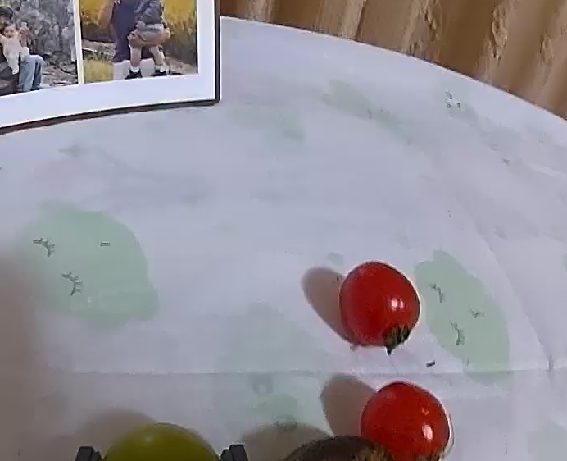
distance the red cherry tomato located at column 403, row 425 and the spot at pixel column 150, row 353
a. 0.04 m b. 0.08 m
b
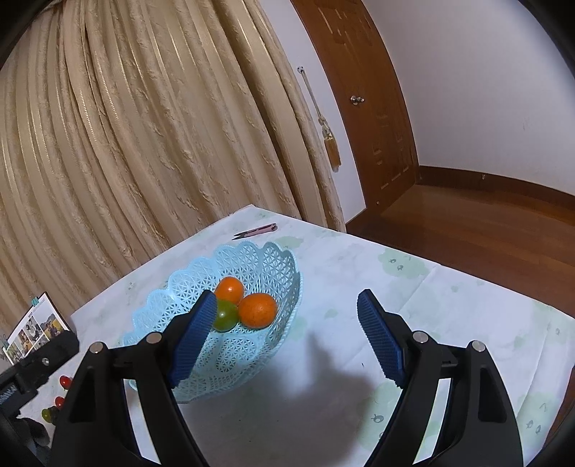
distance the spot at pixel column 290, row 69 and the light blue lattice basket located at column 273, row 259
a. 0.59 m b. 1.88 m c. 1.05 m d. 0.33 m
c
